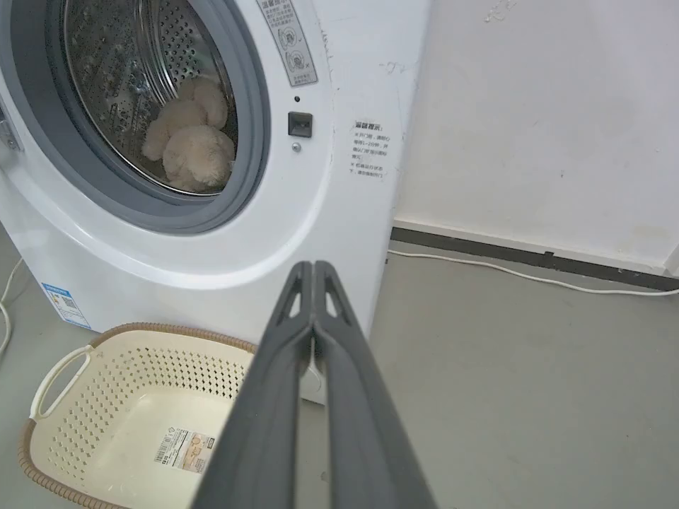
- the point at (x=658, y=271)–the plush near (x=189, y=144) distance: 108.2 centimetres.
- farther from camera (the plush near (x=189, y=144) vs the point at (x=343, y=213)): The plush near (x=189, y=144).
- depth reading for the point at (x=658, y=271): 86.9 centimetres.
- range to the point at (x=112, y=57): 53.9 centimetres.
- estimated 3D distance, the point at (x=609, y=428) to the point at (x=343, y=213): 64.0 centimetres.
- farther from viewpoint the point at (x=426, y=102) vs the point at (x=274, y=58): The point at (x=426, y=102).
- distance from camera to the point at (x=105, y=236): 48.2 centimetres.
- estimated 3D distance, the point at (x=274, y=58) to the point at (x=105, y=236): 38.0 centimetres.
